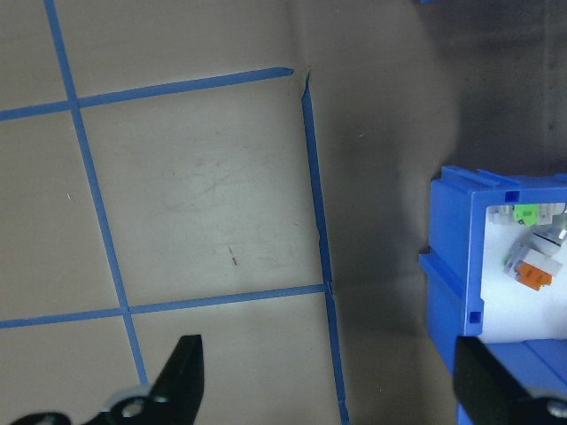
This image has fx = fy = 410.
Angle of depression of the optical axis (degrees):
76
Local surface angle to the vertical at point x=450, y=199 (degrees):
2
